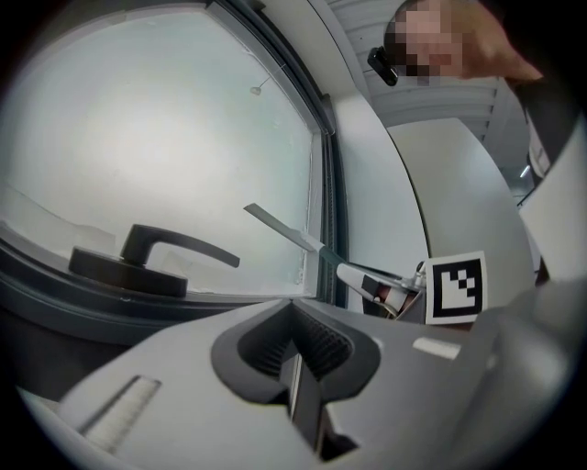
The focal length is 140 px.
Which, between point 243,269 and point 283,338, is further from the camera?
point 243,269

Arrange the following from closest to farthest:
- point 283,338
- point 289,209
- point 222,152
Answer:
point 283,338 → point 222,152 → point 289,209

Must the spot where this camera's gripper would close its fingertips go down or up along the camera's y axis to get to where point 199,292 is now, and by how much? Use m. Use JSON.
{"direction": "down", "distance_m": 0.021}

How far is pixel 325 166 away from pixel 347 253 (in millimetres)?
335

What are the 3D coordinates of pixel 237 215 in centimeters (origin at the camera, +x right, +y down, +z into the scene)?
(-9.6, -3.2, 22.4)

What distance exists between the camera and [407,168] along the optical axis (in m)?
0.39

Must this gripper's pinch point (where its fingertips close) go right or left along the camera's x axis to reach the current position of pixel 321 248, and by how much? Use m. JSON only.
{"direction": "right", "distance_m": 0.042}

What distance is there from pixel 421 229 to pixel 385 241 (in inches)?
4.46

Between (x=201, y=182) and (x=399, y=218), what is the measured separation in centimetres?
50.0

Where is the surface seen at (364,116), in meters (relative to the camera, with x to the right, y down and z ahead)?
(0.392, -0.656, 0.577)

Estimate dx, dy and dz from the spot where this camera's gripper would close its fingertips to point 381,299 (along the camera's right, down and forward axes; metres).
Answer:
(0.095, 0.023, 0.028)

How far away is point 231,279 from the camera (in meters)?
0.20

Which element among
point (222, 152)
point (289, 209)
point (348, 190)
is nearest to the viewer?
point (222, 152)

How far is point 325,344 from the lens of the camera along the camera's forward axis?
0.224ft

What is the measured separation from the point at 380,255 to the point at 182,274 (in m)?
0.46

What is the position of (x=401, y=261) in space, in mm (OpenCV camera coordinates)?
(303, 76, 330)

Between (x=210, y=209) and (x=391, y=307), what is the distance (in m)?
0.26

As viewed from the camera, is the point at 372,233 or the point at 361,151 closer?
the point at 372,233

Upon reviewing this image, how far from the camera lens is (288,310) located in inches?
3.79

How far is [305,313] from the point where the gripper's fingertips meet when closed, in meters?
0.03

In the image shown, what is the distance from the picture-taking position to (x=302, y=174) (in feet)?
1.49

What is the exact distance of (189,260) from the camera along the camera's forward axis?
15.0cm

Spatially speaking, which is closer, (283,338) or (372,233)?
(283,338)

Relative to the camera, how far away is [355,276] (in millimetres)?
167

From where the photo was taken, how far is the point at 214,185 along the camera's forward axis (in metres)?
0.19

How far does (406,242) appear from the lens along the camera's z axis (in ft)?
1.10

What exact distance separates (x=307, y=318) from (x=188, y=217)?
18.1 centimetres
